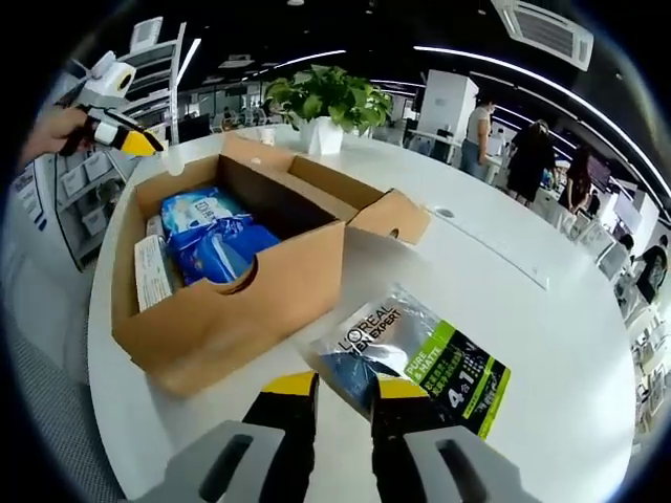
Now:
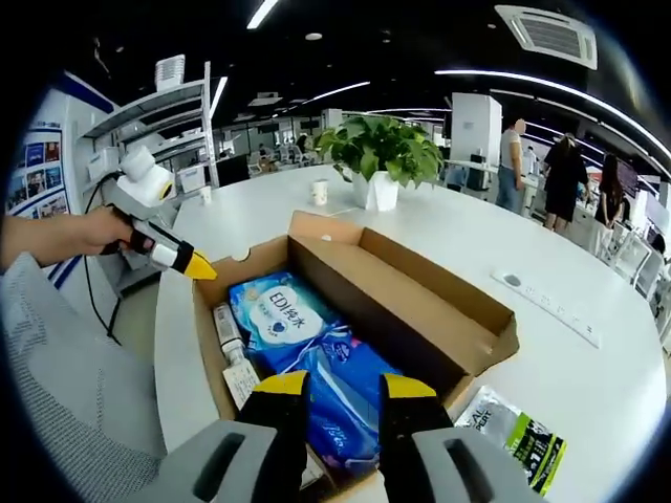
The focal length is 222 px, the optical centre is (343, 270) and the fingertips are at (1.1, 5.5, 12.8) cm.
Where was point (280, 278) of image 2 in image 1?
[208, 193]
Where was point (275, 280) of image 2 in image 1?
[203, 195]
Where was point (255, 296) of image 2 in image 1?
[183, 206]
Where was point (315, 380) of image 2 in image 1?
[204, 246]
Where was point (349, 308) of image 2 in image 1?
[260, 207]
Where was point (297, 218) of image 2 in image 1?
[229, 140]
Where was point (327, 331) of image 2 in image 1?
[231, 218]
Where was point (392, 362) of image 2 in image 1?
[282, 237]
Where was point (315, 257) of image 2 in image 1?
[234, 163]
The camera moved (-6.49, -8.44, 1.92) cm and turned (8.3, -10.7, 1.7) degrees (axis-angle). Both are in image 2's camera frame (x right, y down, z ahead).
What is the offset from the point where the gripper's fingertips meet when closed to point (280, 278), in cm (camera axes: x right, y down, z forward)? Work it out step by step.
In image 1: (208, 193)
Lens distortion: too large to triangulate
Depth: about 32.3 cm
Right of the camera: about -9.5 cm
Down from the camera: about 1.2 cm
Offset = (right, down, depth) - fingertips = (-9.5, 1.2, 32.3) - (1.1, 5.5, 12.8) = (-10.6, -4.3, 19.5) cm
Between the fingers? no
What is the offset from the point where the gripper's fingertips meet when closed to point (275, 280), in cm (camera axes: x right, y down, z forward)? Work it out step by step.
In image 1: (203, 195)
Lens distortion: too large to triangulate
Depth: about 31.8 cm
Right of the camera: about -10.1 cm
Down from the camera: about 1.5 cm
Offset = (right, down, depth) - fingertips = (-10.1, 1.5, 31.8) - (1.1, 5.5, 12.8) = (-11.2, -4.0, 19.0) cm
Between the fingers? no
